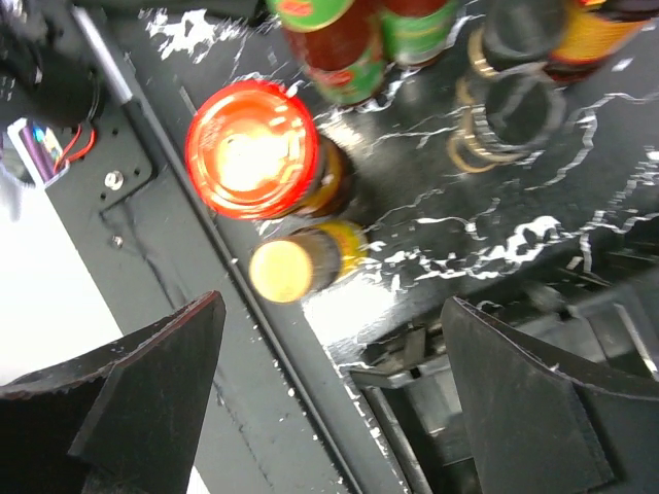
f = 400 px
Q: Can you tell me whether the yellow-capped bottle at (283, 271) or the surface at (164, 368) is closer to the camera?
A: the surface at (164, 368)
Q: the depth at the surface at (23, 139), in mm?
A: approx. 376 mm
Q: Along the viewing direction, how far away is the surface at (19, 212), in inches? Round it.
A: approx. 15 in
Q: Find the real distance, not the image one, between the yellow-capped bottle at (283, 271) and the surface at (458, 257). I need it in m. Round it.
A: approx. 0.18 m
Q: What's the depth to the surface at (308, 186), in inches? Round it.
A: approx. 8 in
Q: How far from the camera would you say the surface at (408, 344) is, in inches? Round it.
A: approx. 11 in
